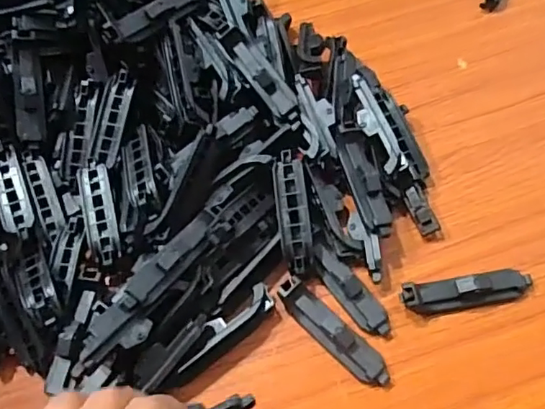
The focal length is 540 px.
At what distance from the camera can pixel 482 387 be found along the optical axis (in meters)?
0.29

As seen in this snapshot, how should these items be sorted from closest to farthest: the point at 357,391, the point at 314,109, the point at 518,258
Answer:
the point at 357,391 < the point at 518,258 < the point at 314,109

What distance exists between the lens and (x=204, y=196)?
32.6 centimetres

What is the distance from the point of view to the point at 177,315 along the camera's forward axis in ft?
0.96

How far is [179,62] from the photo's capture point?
34.2 cm

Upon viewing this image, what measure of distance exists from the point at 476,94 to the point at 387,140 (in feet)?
0.32

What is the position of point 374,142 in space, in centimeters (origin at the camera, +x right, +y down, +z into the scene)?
(6.4, -3.9, 34.1)

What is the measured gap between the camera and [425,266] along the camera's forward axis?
324 millimetres

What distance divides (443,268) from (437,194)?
0.05 meters

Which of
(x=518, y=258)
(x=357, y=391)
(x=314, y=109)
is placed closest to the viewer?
(x=357, y=391)

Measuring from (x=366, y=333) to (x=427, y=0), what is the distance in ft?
0.91

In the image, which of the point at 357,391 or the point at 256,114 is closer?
the point at 357,391

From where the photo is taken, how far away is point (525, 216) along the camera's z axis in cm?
34.0

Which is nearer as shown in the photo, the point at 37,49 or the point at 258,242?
the point at 258,242

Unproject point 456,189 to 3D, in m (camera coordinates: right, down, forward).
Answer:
(0.118, -0.009, 0.348)

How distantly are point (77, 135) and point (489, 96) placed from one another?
0.29 meters

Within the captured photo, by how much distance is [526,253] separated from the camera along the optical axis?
32.7cm

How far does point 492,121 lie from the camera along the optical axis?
0.37 meters

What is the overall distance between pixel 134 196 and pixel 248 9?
0.15 metres

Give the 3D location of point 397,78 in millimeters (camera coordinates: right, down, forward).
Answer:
(92, -93, 398)

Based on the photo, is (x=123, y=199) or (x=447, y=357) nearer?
(x=447, y=357)

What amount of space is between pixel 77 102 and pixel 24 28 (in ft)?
0.18

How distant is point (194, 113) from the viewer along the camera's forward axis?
336 mm
